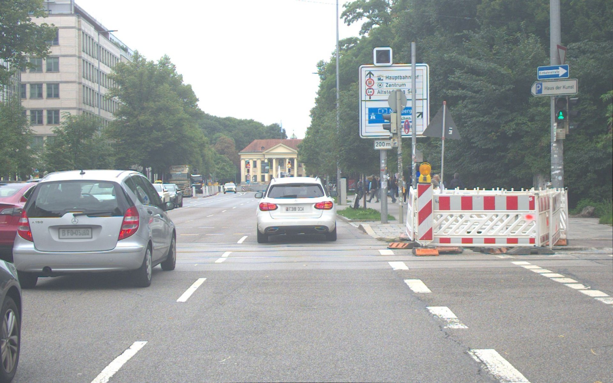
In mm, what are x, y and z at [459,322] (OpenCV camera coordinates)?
(1614, 1390, 11358)

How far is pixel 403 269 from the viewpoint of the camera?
1708cm

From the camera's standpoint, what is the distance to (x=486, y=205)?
19645 mm

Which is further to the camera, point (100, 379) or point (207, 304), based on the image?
point (207, 304)

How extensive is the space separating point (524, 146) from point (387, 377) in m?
32.2

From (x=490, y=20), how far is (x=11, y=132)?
2849 centimetres

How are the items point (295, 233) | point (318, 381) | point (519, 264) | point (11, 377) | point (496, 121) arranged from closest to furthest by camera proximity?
1. point (11, 377)
2. point (318, 381)
3. point (519, 264)
4. point (295, 233)
5. point (496, 121)

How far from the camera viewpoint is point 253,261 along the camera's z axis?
63.5ft

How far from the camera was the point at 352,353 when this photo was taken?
9379mm

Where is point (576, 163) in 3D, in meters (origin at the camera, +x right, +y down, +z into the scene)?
(9.47, -0.84, 38.08)

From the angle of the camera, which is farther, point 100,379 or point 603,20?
point 603,20

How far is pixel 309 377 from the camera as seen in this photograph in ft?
27.0

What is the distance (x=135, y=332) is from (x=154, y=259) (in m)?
3.72

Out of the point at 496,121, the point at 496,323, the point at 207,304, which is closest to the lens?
the point at 496,323

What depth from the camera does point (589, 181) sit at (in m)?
38.0

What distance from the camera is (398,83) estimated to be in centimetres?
3649

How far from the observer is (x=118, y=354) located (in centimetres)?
930

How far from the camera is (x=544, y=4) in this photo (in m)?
43.2

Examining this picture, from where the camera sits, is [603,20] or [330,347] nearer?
[330,347]

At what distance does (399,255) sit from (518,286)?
17.6 feet

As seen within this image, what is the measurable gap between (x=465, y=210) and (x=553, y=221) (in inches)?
67.4

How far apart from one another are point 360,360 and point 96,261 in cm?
549

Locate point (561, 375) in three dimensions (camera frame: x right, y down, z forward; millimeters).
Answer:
(1943, 1416, 8281)
